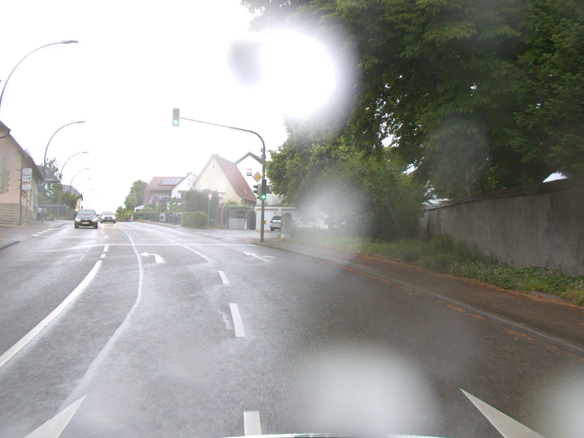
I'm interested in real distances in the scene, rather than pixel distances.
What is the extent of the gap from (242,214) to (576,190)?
50000 millimetres

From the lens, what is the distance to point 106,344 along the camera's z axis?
701cm

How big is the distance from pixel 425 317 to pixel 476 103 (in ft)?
15.5

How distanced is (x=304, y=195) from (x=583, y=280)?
24909 millimetres

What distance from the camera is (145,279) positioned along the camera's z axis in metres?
13.8

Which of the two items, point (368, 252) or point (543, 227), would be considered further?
point (368, 252)

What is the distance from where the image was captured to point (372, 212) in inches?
1007

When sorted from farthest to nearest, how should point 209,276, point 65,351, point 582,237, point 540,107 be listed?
point 209,276 > point 582,237 > point 540,107 > point 65,351

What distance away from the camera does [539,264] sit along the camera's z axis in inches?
497

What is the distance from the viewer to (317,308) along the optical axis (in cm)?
975

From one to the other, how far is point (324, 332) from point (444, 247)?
12.8 m

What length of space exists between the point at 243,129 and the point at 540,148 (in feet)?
76.1

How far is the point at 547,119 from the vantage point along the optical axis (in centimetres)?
1037

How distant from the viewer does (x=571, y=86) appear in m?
9.53

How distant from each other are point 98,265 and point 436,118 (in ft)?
34.5

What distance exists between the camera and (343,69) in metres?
12.8

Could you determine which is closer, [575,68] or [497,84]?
[575,68]

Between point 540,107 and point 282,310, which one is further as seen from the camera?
point 540,107

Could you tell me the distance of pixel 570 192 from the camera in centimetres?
1293

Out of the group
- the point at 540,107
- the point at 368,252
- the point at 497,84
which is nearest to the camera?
the point at 540,107

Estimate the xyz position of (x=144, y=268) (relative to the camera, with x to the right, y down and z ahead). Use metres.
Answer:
(-3.92, 1.24, 15.81)

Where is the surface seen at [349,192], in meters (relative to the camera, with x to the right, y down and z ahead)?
(2.55, -1.12, 26.22)

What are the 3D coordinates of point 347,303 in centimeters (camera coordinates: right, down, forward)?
(95, 138, 1016)
